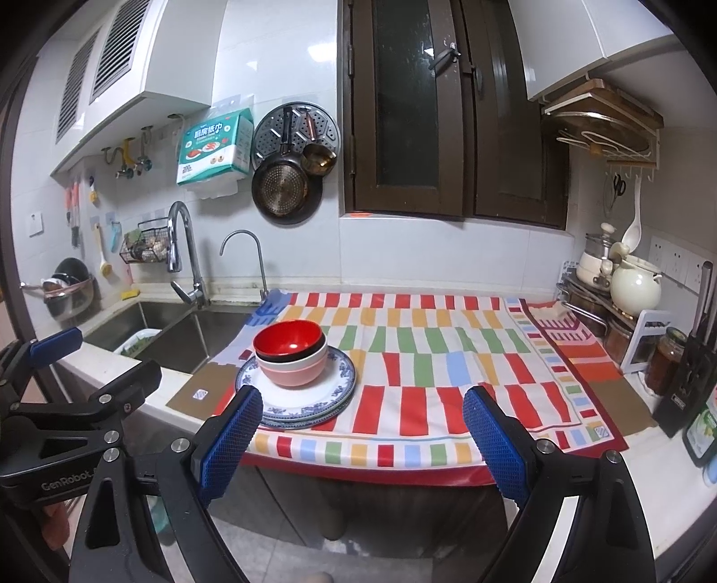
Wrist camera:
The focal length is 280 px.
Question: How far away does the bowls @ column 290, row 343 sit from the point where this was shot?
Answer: 0.494 meters

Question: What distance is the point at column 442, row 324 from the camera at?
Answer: 0.694 meters

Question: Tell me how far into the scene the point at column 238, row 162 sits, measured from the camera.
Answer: 0.649 meters

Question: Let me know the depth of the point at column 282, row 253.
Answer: 0.851 meters

